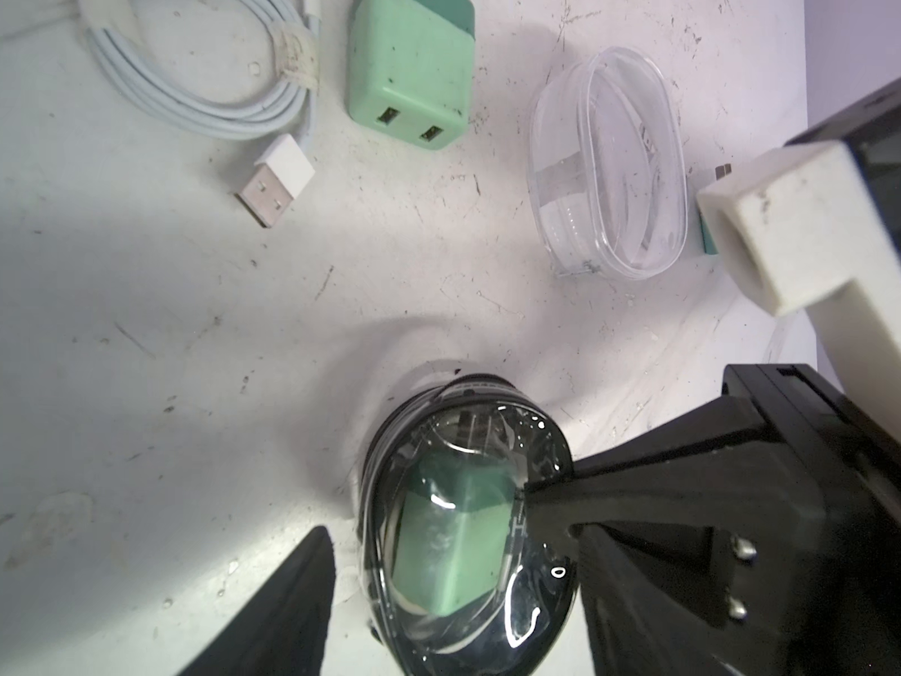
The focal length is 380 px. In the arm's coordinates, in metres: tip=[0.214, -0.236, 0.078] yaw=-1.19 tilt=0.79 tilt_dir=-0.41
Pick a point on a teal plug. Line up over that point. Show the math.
Teal plug: at (413, 38)
Where the gripper would land: (409, 511)
Error right in the picture ≈ 0.000 m
Error up in the picture ≈ 0.143 m
Picture right, in the arm's axes = (cos(yaw), sin(yaw)) = (cos(-1.19), sin(-1.19)) = (0.372, -0.928)
Picture up, in the arm's axes = (-sin(yaw), cos(yaw)) = (0.928, 0.372)
Move = error right · picture right + error up · picture up = 0.000 · (0.372, -0.928) + 0.143 · (0.928, 0.372) = (0.133, 0.053) m
New position = tip + move = (0.214, -0.236) + (0.133, 0.053) = (0.347, -0.183) m
Distance to move = √(0.133² + 0.053²) = 0.143 m
Lined up before moving (within 0.02 m)? 0.143 ≥ 0.02, so no
